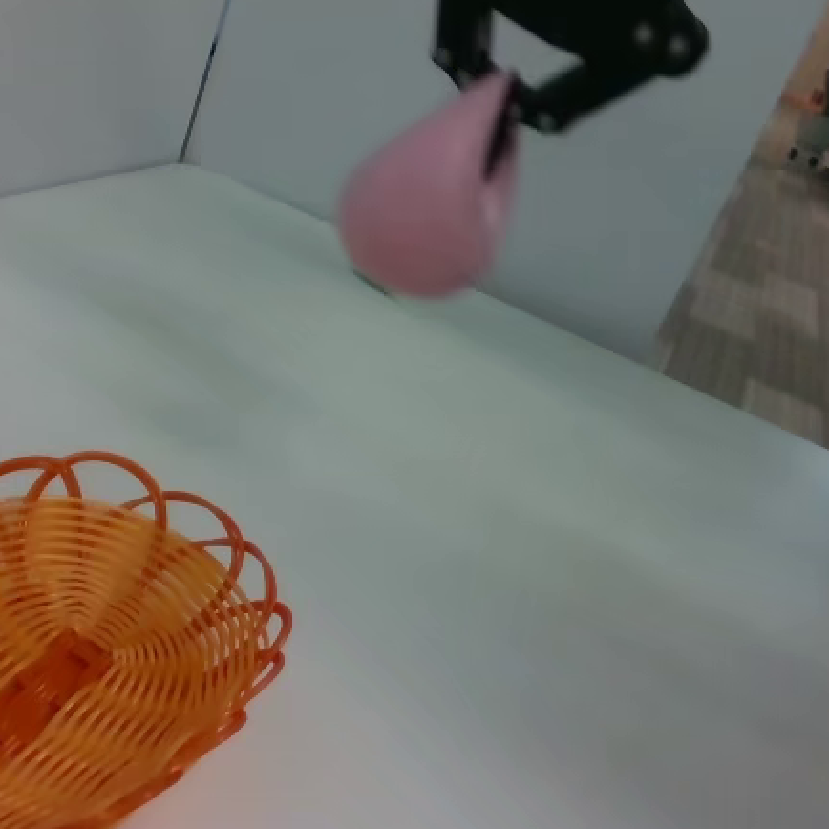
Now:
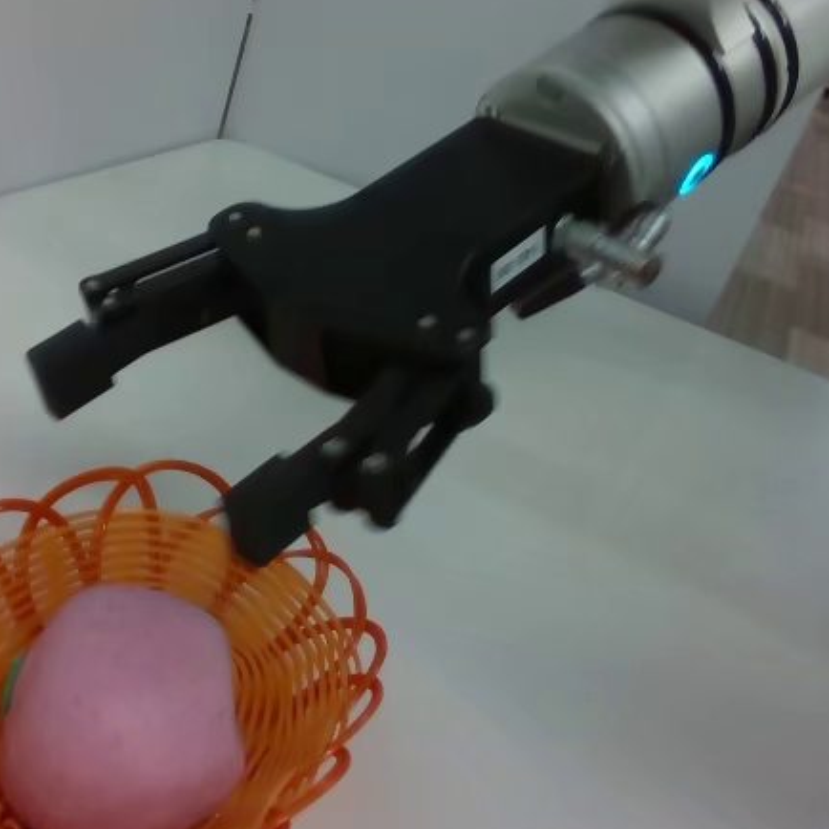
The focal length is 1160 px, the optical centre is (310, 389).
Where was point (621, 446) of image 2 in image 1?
[548, 467]
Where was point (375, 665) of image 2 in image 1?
[279, 640]
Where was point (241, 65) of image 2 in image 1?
[203, 94]
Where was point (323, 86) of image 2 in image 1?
[282, 118]
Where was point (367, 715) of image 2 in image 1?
[266, 681]
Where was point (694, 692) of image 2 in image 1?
[595, 694]
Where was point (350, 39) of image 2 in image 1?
[309, 73]
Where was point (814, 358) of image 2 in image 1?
[769, 409]
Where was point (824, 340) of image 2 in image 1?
[779, 392]
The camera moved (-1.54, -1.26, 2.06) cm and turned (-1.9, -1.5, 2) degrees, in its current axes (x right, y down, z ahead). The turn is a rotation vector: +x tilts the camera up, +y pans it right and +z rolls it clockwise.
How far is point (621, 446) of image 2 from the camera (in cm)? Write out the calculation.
Match in image 1: (548, 467)
Lens distortion: small
Corrected for the turn = (548, 467) rotated by (1.9, 1.5, -2) degrees = (581, 420)
Shift in x = 581 - 621 = -40 px
Pixels from centre = 581 - 310 = 271 px
Depth = (focal length * move right - pixels from centre * move ahead) / shift = (1160 * (-1.54) - 271 * 2.06) / (-40) = (-1786.4 - 558.26) / (-40) = -2344.66 / (-40) = 58.6 cm
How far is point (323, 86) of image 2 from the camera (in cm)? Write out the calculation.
Match in image 1: (282, 118)
Lens distortion: small
Corrected for the turn = (282, 118) rotated by (1.9, 1.5, -2) degrees = (302, 78)
Shift in x = 302 - 323 = -21 px
Pixels from centre = 302 - 310 = -8 px
Depth = (focal length * move right - pixels from centre * move ahead) / shift = (1160 * (-1.54) - (-8) * 2.06) / (-21) = (-1786.4 - (-16.48)) / (-21) = -1769.92 / (-21) = 84.3 cm
